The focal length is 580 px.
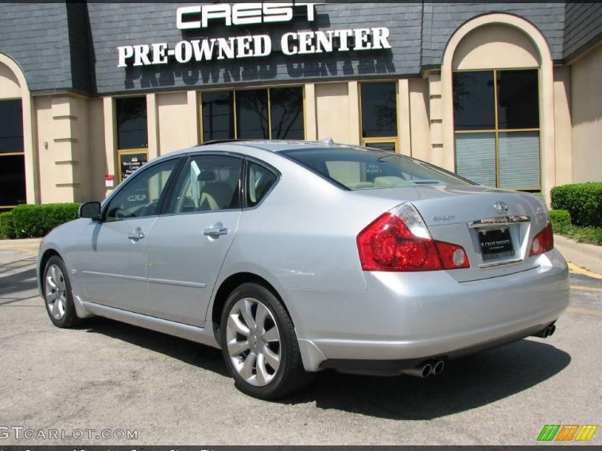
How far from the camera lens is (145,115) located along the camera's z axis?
17.0 metres

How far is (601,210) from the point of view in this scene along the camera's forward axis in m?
10.9

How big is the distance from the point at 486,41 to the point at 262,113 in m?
6.22

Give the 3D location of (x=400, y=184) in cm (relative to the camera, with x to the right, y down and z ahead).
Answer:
(66, -27, 385)

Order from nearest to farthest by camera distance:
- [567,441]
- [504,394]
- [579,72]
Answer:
[567,441] → [504,394] → [579,72]

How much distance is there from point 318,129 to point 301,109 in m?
0.75

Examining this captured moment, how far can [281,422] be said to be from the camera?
336 centimetres

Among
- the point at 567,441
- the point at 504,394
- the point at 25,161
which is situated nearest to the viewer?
the point at 567,441

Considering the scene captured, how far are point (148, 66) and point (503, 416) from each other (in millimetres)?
15262

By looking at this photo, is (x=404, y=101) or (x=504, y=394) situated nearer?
(x=504, y=394)

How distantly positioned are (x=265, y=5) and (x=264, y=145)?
1254 cm

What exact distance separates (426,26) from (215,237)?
12.8 metres

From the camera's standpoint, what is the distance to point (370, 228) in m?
3.17

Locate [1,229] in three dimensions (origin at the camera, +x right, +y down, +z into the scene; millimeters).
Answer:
(-8173, 97, 15943)

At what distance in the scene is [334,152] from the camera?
4.29m

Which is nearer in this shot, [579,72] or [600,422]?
[600,422]

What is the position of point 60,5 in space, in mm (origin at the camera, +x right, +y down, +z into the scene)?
(-6620, -6064, 16050)

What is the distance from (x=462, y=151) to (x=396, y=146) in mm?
1795

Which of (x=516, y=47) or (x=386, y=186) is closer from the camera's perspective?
(x=386, y=186)

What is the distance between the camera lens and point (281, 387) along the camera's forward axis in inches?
139

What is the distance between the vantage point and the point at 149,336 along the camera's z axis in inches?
215

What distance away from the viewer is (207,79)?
16.2 m

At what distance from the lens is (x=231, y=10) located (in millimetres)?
15743
